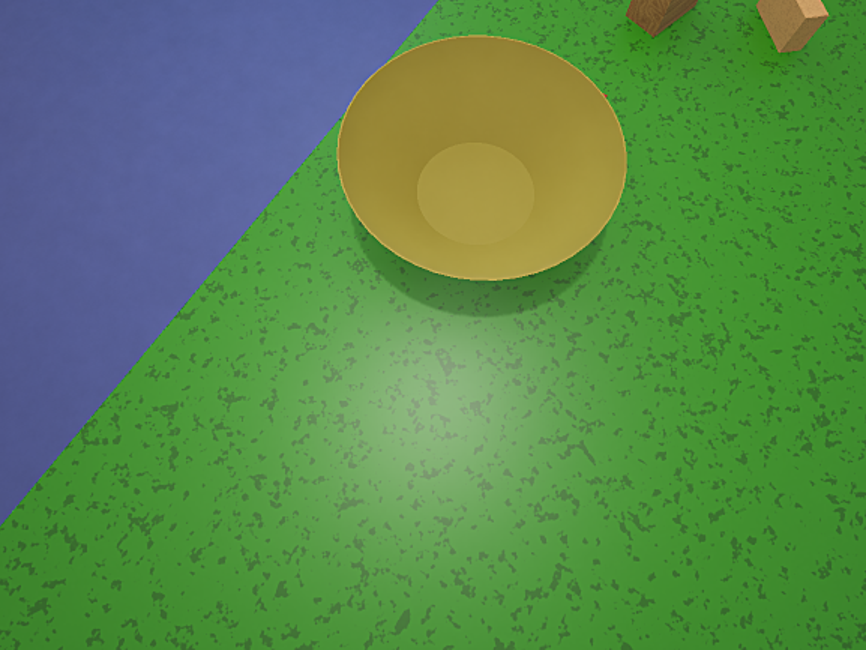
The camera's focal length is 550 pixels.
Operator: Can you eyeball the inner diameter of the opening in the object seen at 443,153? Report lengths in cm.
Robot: 22.8 cm
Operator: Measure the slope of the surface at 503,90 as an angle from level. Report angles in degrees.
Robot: 47°
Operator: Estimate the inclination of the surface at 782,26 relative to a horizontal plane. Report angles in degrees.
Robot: 90°
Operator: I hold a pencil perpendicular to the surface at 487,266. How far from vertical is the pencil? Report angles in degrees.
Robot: 48°
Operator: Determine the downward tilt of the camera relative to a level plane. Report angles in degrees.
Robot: 73°
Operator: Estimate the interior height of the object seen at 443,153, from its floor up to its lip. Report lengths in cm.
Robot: 6.9 cm
